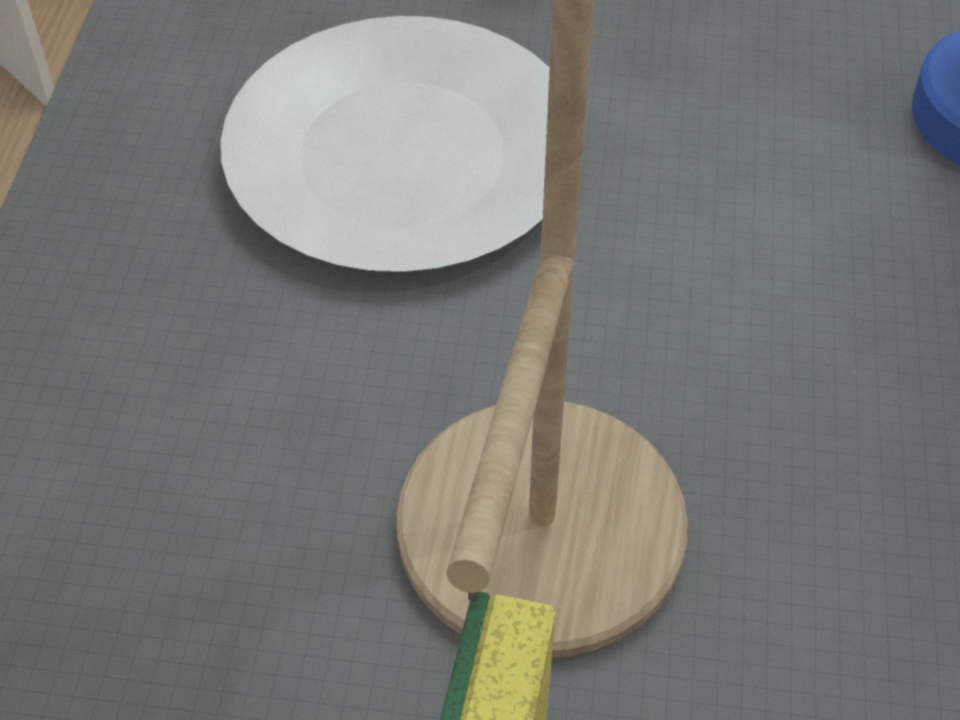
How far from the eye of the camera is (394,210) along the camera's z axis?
35.64 inches

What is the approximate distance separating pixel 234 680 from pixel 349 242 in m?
0.279

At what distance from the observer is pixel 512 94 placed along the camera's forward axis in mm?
957

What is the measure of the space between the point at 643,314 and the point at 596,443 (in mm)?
106

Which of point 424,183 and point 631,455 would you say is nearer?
point 631,455

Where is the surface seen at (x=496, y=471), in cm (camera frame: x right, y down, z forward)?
(0.5, 3.6, 47.9)

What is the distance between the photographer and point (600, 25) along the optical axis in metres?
1.015

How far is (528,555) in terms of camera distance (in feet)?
2.454

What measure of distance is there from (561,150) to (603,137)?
1.359 ft

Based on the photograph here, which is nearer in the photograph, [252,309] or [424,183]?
[252,309]

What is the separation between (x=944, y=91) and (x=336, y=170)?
15.15 inches

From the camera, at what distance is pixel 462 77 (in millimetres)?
972

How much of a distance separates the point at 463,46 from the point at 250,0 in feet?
0.539

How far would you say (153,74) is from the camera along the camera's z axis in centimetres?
98.6

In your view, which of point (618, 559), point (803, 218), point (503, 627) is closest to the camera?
point (503, 627)

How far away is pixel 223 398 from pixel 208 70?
0.273m

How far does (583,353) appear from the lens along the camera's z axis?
2.767ft

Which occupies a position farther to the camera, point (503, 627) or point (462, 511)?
point (462, 511)

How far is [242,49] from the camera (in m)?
1.000

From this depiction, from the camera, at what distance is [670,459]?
2.623 feet

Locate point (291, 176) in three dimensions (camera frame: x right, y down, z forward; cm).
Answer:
(-11.8, -11.5, 91.9)

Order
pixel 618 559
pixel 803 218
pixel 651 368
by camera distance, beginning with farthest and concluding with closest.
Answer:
1. pixel 803 218
2. pixel 651 368
3. pixel 618 559

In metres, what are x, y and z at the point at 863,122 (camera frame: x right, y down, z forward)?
(0.249, -0.154, 0.957)
